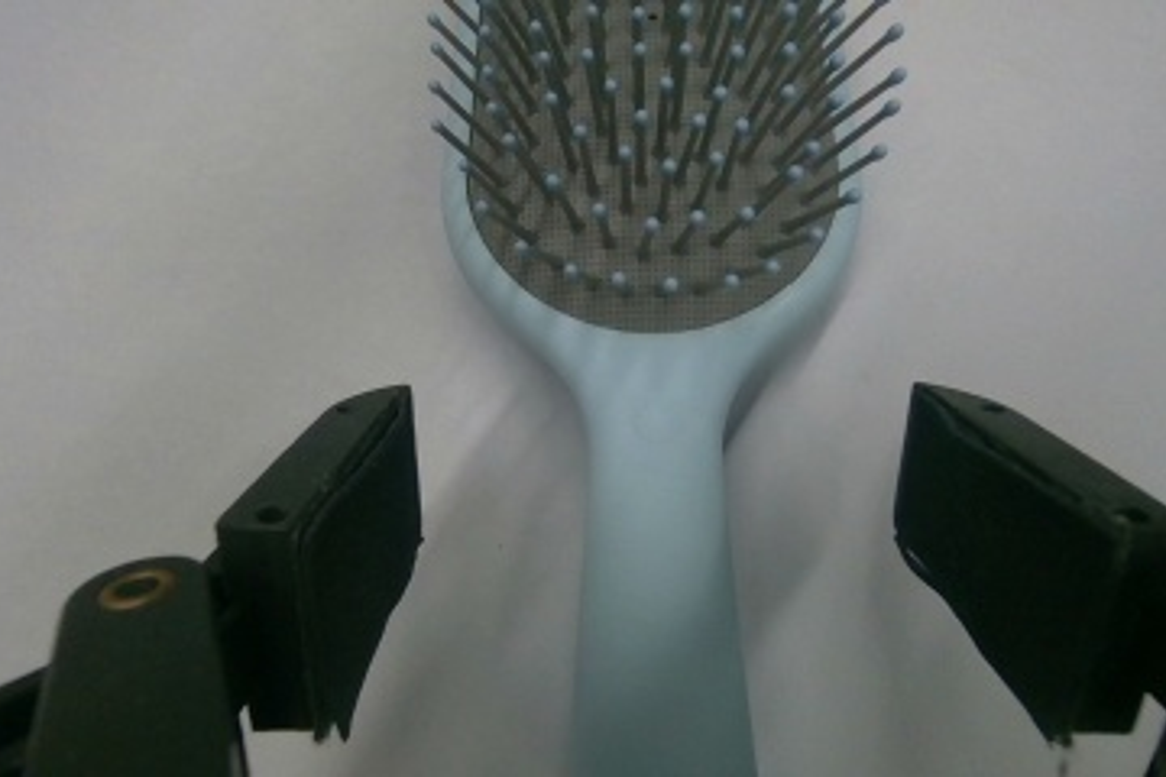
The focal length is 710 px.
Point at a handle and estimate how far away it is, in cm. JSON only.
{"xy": [662, 704], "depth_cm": 8.2}
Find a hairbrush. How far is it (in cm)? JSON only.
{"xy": [655, 127], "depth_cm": 9.7}
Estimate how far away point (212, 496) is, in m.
0.122
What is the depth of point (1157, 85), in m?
0.139
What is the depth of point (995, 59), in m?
0.142
